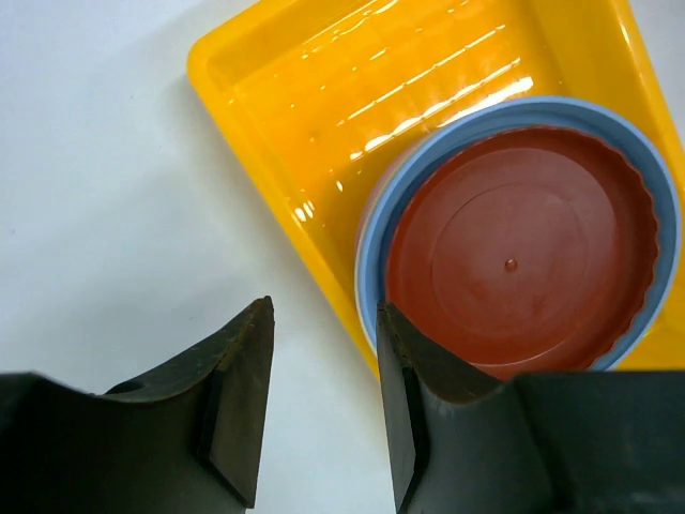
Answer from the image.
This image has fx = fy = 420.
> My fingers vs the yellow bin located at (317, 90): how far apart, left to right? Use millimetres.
Left: 12 mm.
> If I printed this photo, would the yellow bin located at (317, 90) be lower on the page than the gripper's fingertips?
No.
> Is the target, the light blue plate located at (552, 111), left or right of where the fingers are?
Right.
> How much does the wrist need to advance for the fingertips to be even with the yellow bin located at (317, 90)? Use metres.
Roughly 0.201 m.
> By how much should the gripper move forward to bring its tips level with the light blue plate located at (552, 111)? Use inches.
Roughly 5.0 in.
